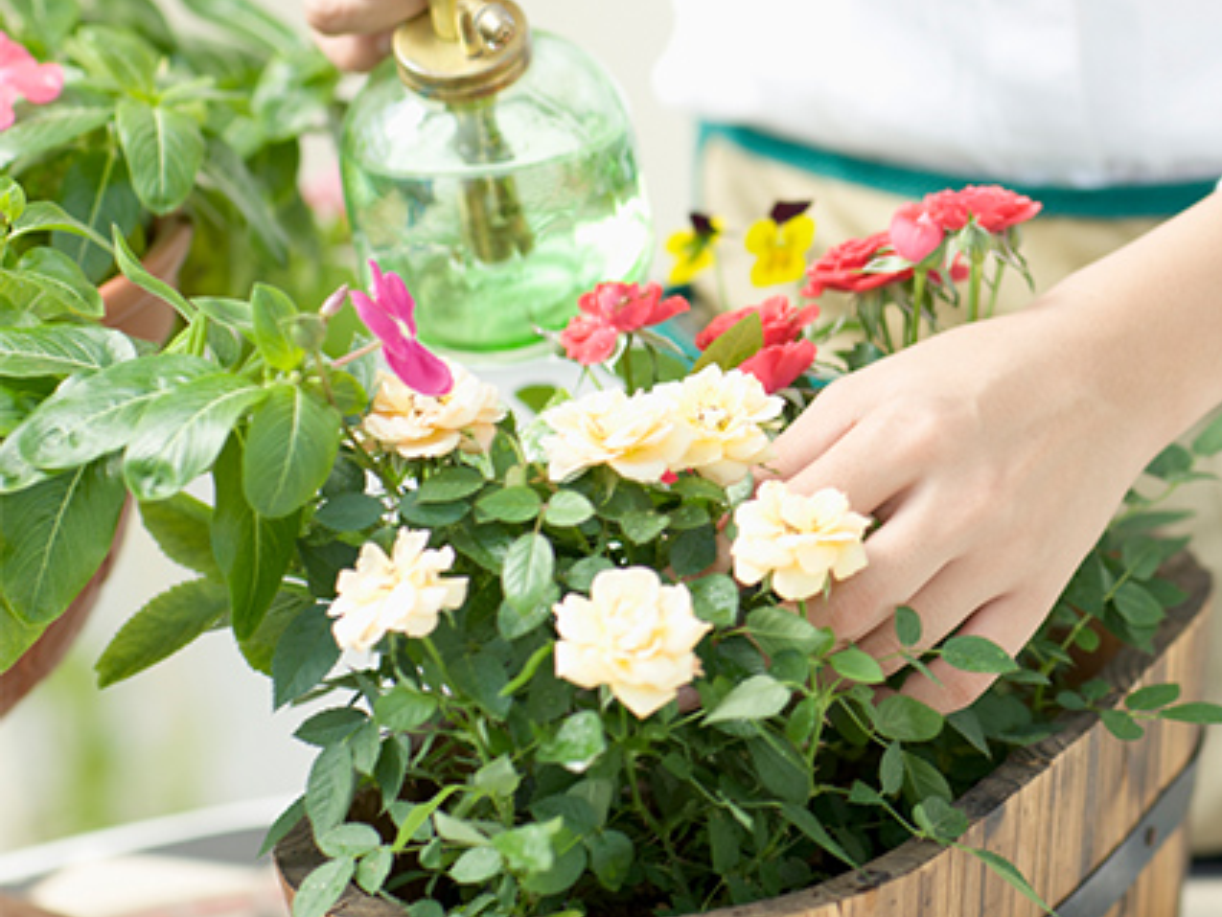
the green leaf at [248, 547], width approx. 21 mm
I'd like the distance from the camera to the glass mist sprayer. approx. 781 mm
